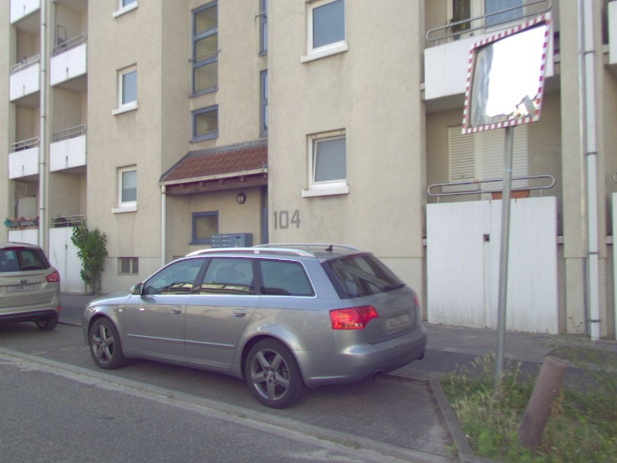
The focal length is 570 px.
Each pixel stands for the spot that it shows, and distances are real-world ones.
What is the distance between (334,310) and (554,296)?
5392 mm

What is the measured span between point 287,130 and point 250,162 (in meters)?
1.55

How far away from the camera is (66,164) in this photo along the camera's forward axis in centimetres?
1728

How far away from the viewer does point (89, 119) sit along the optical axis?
18611 mm

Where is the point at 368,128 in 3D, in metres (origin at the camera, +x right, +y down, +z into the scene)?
(1.12, -1.90, 10.97)

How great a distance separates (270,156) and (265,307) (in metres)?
7.44

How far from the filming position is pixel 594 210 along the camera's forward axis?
28.6 feet

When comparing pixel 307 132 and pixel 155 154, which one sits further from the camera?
pixel 155 154

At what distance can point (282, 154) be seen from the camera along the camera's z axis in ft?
39.9

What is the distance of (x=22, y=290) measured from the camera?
344 inches

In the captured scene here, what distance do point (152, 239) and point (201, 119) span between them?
146 inches

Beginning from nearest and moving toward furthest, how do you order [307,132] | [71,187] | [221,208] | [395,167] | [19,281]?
[19,281] → [395,167] → [307,132] → [221,208] → [71,187]

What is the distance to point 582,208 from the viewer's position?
29.2 feet

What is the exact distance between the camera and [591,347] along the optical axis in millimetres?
8327

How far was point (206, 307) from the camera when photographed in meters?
5.69

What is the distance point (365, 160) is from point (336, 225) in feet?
4.47

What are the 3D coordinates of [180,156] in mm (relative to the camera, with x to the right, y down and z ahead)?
(-3466, -1969, 15082)

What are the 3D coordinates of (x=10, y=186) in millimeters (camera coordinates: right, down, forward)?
(-10805, -1586, 19609)

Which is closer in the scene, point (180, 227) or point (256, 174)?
point (256, 174)

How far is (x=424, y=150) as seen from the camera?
10.5 meters

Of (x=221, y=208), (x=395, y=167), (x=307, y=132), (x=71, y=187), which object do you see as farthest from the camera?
(x=71, y=187)

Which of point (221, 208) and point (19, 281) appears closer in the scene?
point (19, 281)

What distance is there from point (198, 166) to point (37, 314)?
21.6 feet
